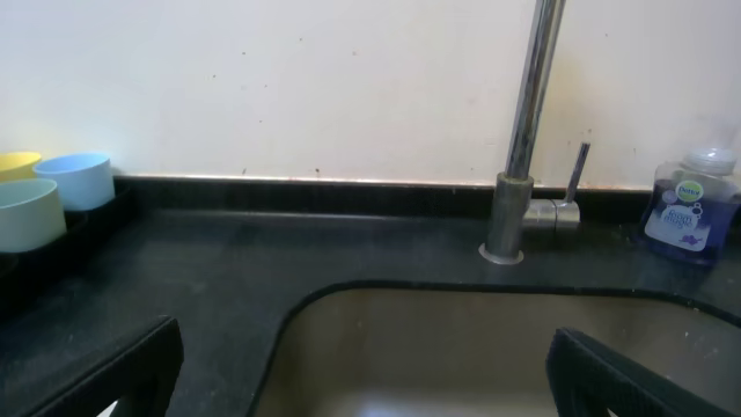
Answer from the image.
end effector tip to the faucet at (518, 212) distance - 32.8 centimetres
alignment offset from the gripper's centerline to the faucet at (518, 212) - 14.8 centimetres to the right and 11.0 centimetres down
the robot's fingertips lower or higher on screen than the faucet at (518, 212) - lower
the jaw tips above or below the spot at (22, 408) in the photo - above
